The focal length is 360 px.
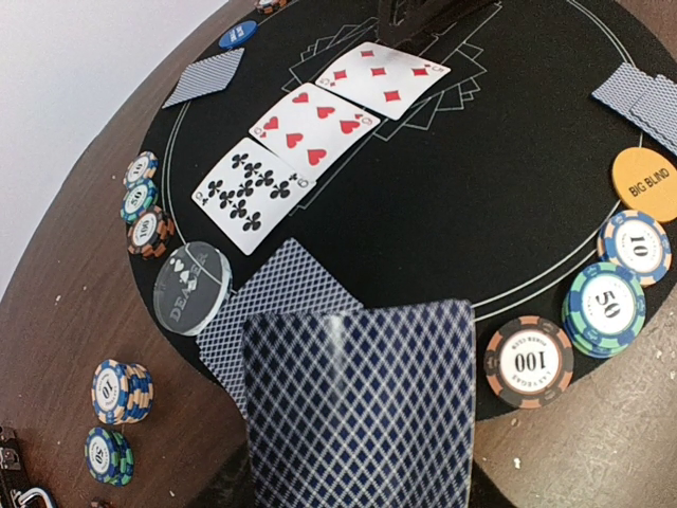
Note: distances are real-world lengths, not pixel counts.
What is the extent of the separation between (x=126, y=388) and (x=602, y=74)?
0.375 metres

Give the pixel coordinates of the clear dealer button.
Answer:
(193, 288)

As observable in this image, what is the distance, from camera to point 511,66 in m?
0.203

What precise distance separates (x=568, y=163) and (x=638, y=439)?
14.7 cm

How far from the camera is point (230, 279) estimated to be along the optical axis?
0.665ft

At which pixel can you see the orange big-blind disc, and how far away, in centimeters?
(646, 182), 14.4 centimeters

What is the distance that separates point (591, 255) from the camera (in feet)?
0.481

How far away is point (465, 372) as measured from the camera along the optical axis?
0.207 feet

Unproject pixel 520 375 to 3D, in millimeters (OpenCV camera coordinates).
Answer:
(72, 46, 132)

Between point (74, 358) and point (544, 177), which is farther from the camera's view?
point (74, 358)

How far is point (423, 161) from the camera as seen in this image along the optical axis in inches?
7.70

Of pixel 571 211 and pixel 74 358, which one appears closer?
pixel 571 211

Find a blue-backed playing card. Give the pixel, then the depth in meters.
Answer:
(360, 407), 0.058 meters

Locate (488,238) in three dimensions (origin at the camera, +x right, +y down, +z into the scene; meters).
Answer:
(0.070, -0.013, 0.168)

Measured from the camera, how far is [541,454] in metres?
0.126

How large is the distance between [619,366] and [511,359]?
0.190 ft

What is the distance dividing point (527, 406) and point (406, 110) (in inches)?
7.27

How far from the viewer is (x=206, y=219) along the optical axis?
9.16 inches

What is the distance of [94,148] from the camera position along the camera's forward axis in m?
0.362
